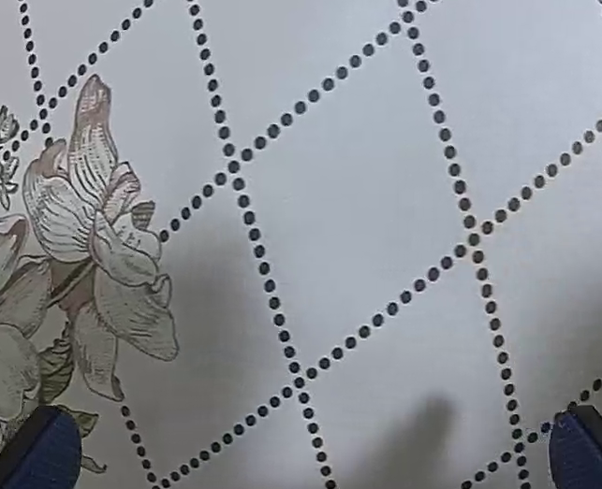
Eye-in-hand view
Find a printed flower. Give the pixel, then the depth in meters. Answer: (x=19, y=280), 0.17 m
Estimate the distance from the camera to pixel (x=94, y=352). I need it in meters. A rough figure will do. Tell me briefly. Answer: About 0.17 m from the camera.
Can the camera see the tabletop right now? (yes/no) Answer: yes
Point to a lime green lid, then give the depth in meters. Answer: I don't see any lime green lid in this image.
